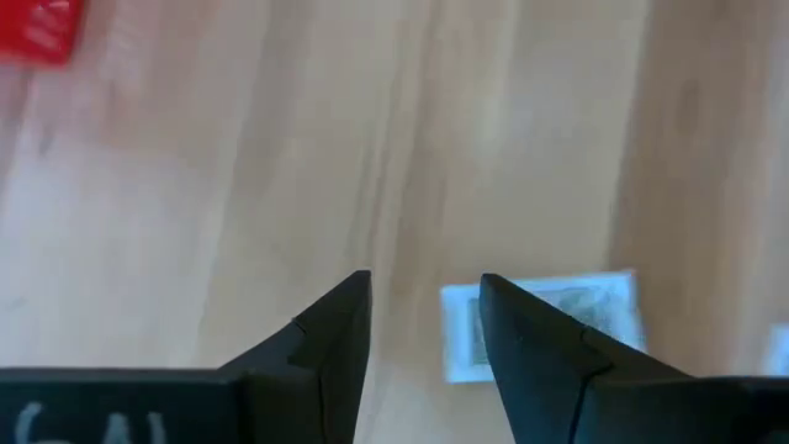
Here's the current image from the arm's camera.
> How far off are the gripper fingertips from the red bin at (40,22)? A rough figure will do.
Roughly 165 millimeters.
